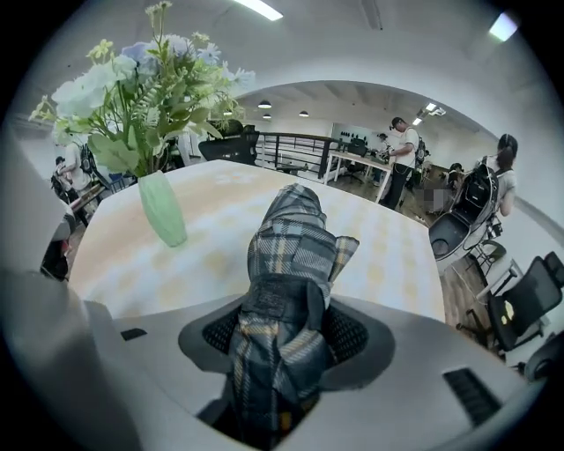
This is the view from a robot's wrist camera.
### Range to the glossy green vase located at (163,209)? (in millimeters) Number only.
165

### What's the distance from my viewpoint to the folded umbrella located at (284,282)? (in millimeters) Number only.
76

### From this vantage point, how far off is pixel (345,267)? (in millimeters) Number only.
202

